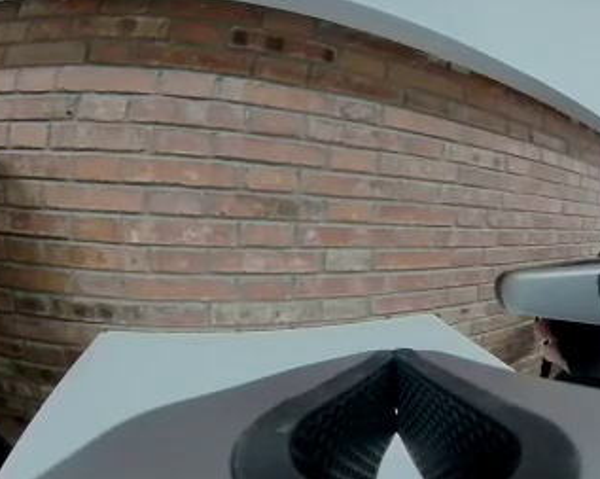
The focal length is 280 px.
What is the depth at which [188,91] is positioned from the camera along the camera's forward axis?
533mm

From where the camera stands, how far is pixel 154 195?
557 mm

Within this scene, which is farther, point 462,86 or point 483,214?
point 483,214

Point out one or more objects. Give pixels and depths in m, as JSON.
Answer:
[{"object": "brick wall", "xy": [265, 175], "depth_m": 0.584}]

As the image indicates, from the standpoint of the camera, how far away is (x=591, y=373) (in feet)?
0.394

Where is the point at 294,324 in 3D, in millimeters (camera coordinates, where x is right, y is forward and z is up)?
(-17, 645, -189)

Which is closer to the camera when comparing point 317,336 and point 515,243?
point 317,336

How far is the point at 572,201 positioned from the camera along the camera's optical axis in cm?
75.2

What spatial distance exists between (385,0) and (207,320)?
72.2 cm

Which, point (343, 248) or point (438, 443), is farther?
point (343, 248)

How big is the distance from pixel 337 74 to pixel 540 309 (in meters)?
0.602

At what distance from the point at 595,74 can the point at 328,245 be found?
1.061 meters

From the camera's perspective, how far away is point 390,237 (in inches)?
25.48

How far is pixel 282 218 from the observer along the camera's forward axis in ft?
1.983

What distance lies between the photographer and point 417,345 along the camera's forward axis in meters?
0.554

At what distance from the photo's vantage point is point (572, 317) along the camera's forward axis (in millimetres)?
104

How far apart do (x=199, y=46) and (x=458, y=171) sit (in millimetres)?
666

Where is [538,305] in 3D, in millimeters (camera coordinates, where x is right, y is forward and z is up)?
(126, 118, -40)
